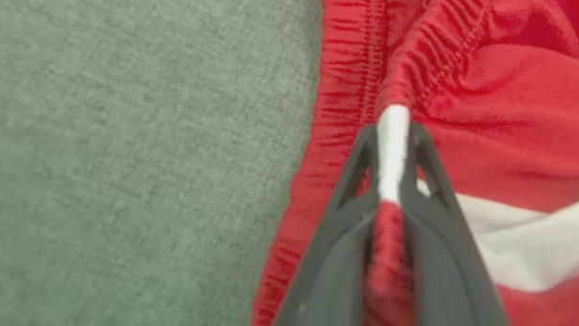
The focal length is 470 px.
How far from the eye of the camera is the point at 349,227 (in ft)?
0.259

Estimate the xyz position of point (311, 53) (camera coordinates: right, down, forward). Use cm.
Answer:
(0.7, -3.3, 13.7)

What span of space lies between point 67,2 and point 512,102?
0.119 meters

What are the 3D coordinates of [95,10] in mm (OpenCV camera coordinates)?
(-49, -39, 124)

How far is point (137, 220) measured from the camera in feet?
0.371

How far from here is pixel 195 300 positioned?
11.1 centimetres

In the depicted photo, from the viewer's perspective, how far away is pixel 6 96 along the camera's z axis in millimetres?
113

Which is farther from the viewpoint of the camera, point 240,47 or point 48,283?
point 240,47

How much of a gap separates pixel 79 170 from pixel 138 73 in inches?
1.07

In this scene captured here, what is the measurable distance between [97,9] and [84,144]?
36 mm

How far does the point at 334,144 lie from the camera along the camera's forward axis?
0.403 ft

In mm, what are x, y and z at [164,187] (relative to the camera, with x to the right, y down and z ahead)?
(-29, 6, 116)

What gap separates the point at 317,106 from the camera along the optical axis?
13.1 cm

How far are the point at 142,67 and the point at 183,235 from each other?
44 millimetres

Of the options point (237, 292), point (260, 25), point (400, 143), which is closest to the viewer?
point (400, 143)

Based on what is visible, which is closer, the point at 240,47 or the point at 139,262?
the point at 139,262

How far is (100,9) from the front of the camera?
0.125 meters

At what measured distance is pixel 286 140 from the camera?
0.416ft

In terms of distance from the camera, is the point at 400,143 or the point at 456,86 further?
the point at 456,86

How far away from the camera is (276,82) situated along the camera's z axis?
13.1 centimetres

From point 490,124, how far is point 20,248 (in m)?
0.111

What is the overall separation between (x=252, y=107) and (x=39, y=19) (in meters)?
0.054

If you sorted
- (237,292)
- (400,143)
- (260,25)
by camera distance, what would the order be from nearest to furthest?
(400,143)
(237,292)
(260,25)
